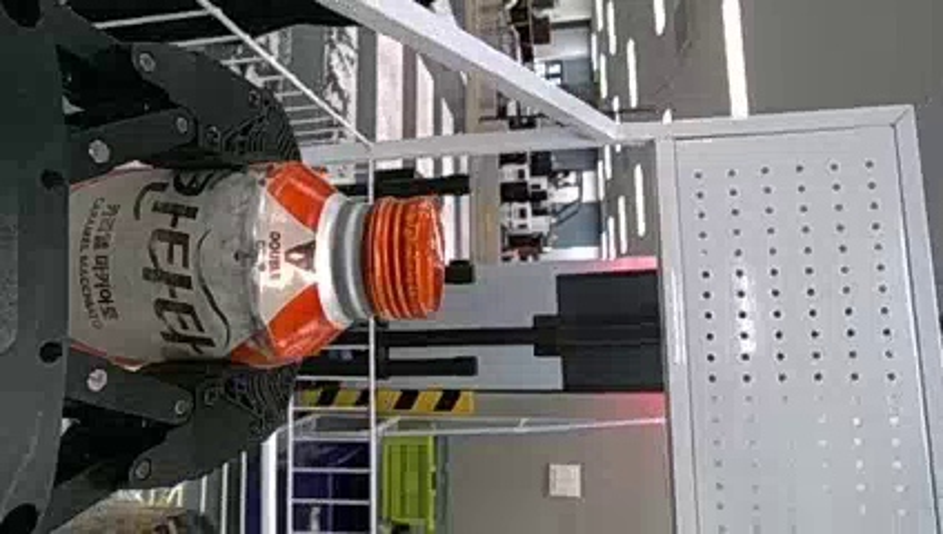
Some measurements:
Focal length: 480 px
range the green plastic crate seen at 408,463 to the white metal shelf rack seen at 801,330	156.9 centimeters
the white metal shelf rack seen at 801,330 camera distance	36.0 centimeters
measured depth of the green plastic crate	170.4 centimeters
